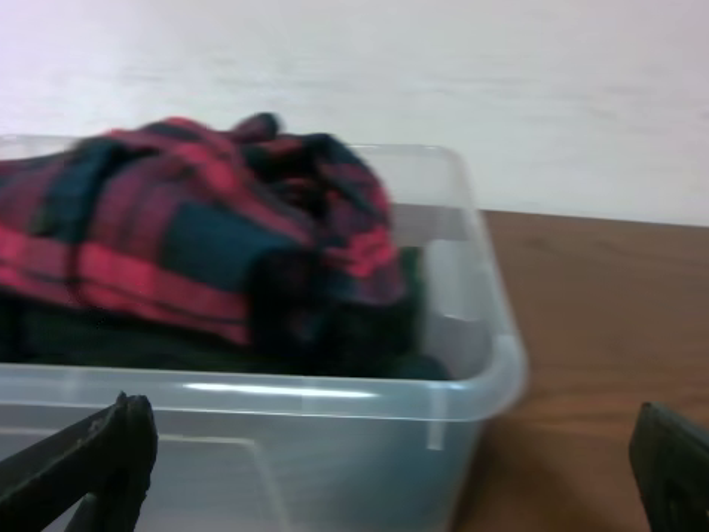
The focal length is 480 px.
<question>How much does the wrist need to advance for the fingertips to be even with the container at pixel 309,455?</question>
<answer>~2.7 in.</answer>
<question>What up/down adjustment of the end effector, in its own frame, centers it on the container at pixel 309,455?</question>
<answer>Down: 3.0 in.</answer>
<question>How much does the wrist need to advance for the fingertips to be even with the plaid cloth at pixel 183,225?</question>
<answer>~3.1 in.</answer>
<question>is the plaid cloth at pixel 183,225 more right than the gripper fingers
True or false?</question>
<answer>False.</answer>
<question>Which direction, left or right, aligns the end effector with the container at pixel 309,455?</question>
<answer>Left.</answer>
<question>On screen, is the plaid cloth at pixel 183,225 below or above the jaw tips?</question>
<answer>Above.</answer>
